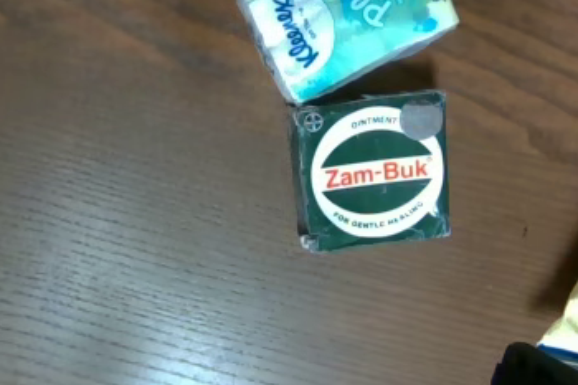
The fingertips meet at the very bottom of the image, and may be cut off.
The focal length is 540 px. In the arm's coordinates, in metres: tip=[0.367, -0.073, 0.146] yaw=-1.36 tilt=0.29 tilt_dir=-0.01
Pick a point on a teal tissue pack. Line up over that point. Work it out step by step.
Teal tissue pack: at (347, 5)
Going straight down, the gripper lands at: (208, 201)
Offset right in the picture ≈ 0.052 m
Offset up in the picture ≈ 0.083 m
Picture right, in the arm's axes = (cos(yaw), sin(yaw)) = (cos(-1.36), sin(-1.36)) = (0.209, -0.978)
Picture up, in the arm's axes = (-sin(yaw), cos(yaw)) = (0.978, 0.209)
Move = offset right × picture right + offset up × picture up = 0.052 × (0.209, -0.978) + 0.083 × (0.978, 0.209) = (0.092, -0.034) m
Goal = tip + move = (0.367, -0.073) + (0.092, -0.034) = (0.459, -0.107) m
Length of the move = √(0.092² + (-0.034)²) = 0.098 m
Lined up before the move (within 0.02 m)? 0.098 ≥ 0.02, so no
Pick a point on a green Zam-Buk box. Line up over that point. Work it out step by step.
Green Zam-Buk box: at (369, 152)
Going straight down, the gripper lands at: (208, 201)
Offset right in the picture ≈ 0.066 m
Offset up in the picture ≈ 0.026 m
Picture right, in the arm's axes = (cos(yaw), sin(yaw)) = (cos(-1.36), sin(-1.36)) = (0.209, -0.978)
Picture up, in the arm's axes = (-sin(yaw), cos(yaw)) = (0.978, 0.209)
Move = offset right × picture right + offset up × picture up = 0.066 × (0.209, -0.978) + 0.026 × (0.978, 0.209) = (0.039, -0.059) m
Goal = tip + move = (0.367, -0.073) + (0.039, -0.059) = (0.406, -0.132) m
Length of the move = √(0.039² + (-0.059)²) = 0.071 m
Lined up before the move (within 0.02 m)? 0.071 ≥ 0.02, so no
